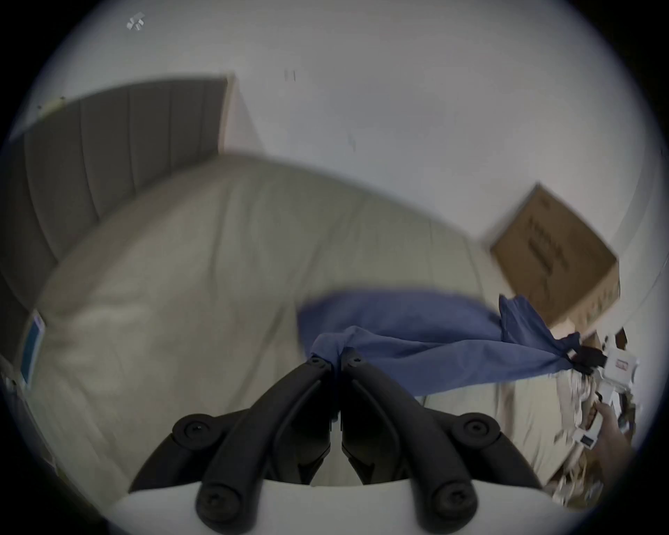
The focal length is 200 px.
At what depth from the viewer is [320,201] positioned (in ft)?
1.706

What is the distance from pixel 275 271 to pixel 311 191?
330mm

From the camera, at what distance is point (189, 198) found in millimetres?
369

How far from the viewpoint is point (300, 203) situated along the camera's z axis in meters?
0.482

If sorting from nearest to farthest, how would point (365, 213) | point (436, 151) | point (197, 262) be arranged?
point (197, 262)
point (365, 213)
point (436, 151)

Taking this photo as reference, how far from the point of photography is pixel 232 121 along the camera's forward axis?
0.659 meters

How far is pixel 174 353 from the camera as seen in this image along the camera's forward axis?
0.582 feet

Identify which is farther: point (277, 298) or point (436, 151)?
point (436, 151)

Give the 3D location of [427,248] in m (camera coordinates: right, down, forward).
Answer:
(0.268, -0.058, 0.535)

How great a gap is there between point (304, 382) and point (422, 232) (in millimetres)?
625

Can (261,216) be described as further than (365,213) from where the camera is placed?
No

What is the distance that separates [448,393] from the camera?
0.251 m

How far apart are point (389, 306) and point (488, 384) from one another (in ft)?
0.931

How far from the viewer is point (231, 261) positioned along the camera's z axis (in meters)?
0.298

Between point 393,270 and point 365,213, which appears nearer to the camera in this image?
point 393,270

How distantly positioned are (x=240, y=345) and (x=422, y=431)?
232 mm

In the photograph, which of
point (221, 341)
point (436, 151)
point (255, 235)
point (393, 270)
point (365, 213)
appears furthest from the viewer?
point (436, 151)

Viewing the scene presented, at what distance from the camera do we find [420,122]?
1.950 ft

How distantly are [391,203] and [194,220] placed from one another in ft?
2.021

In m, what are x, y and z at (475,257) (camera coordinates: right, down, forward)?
(0.550, -0.042, 0.650)

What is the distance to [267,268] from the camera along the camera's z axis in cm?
31.3

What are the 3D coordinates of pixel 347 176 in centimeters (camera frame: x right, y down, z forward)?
(4.9, -36.9, 73.8)

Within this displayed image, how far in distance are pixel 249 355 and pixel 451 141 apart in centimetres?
94.8
